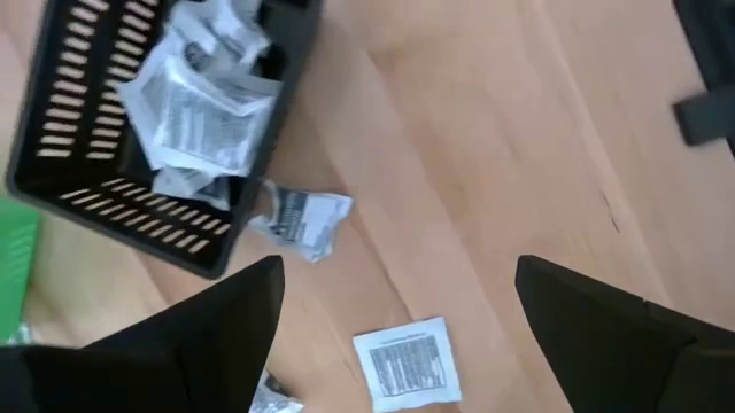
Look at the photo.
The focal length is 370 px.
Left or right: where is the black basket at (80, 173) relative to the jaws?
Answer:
Left
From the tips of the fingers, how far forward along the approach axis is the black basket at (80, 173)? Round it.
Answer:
About 0.10m
